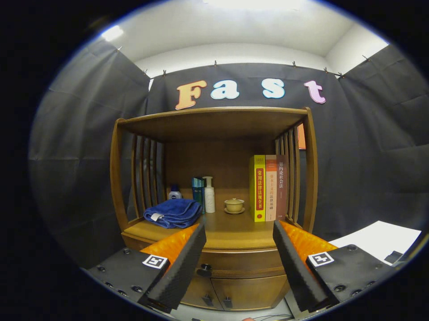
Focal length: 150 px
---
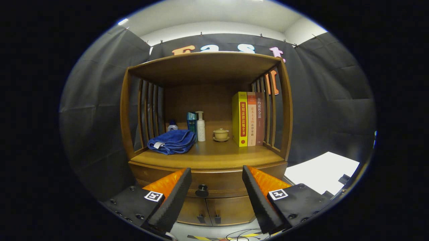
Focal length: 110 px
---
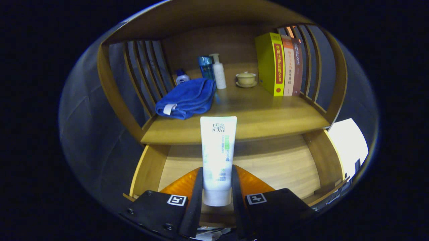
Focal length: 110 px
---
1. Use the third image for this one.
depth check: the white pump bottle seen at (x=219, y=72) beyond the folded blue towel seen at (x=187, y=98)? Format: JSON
{"estimate": true}
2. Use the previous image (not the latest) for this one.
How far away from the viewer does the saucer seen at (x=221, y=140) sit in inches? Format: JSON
{"estimate_in": 22.3}
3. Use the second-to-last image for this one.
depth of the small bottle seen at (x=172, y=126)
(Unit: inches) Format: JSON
{"estimate_in": 23.3}
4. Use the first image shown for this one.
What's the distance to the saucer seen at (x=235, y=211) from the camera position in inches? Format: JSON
{"estimate_in": 22.5}
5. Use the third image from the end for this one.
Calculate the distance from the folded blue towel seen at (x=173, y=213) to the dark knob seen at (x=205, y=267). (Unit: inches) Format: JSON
{"estimate_in": 9.3}
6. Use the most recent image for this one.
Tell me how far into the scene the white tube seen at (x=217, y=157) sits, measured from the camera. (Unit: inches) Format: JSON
{"estimate_in": 4.7}
